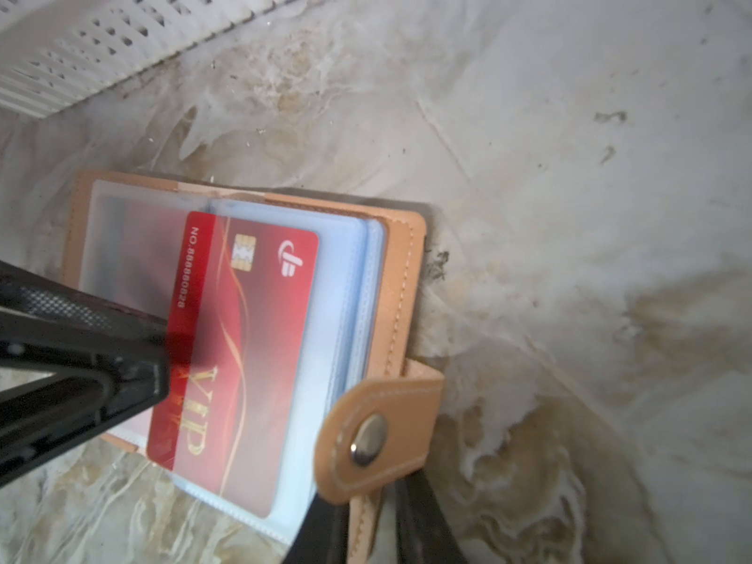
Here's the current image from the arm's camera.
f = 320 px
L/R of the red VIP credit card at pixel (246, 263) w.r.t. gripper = left
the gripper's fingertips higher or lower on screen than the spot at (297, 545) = higher
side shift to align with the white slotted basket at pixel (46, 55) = 0.125 metres left
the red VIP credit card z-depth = 0.104 metres
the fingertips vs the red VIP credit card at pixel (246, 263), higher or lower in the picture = lower
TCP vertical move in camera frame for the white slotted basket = up
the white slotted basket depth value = 0.120 metres
